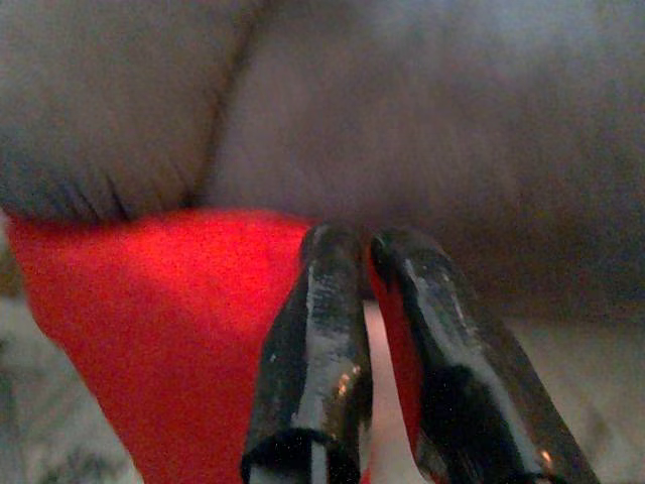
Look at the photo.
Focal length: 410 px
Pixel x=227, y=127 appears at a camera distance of 43.2 centimeters.
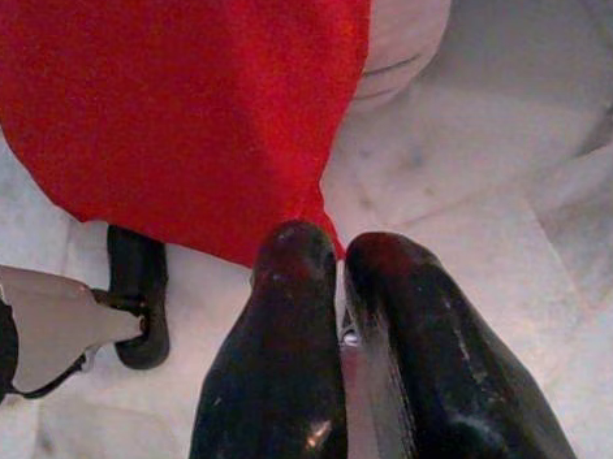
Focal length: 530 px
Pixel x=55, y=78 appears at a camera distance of 37.0 centimeters.
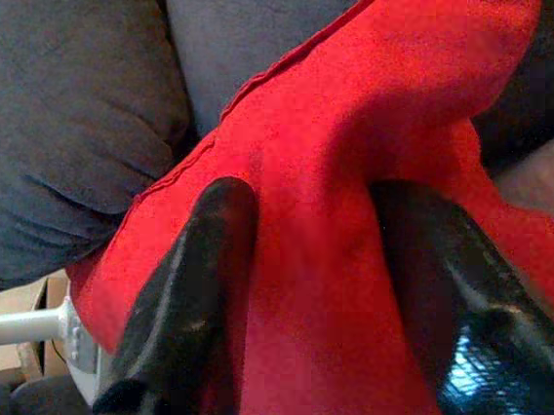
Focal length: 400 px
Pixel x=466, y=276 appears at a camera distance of 6.5 centimeters.
